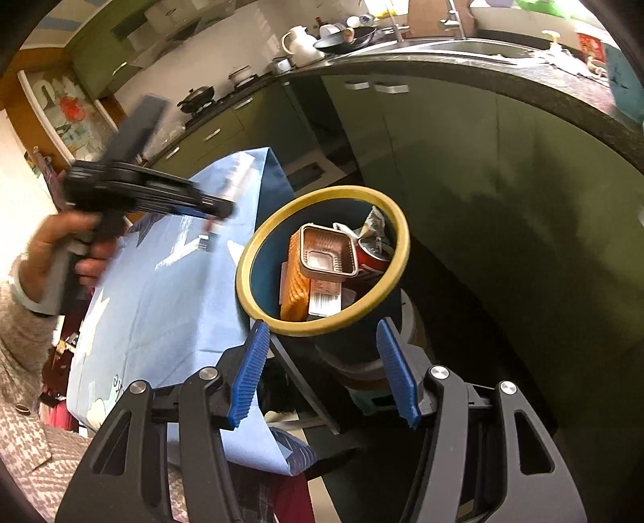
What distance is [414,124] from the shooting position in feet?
1.646

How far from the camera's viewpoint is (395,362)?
87 millimetres

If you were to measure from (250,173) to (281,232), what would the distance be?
20.6 cm

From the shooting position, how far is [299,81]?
105.3 cm

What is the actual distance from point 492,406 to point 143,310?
16.72 inches

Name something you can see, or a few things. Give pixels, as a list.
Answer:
- patterned grey knit sleeve (24, 330)

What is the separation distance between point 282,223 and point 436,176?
436 millimetres

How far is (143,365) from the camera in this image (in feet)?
0.794

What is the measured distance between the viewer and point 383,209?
0.314 metres

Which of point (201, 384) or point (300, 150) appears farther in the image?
point (300, 150)

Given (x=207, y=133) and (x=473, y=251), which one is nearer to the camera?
(x=473, y=251)

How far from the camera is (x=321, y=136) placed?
141.1 centimetres

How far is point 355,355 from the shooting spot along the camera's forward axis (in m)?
0.409

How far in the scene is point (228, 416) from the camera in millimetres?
61

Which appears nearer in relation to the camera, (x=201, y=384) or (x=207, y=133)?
(x=201, y=384)

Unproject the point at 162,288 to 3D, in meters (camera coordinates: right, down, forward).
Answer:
(-0.241, 0.036, 0.324)

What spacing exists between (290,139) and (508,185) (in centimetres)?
173.4

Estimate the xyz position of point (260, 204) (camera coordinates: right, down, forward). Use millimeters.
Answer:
(-158, -165, 640)
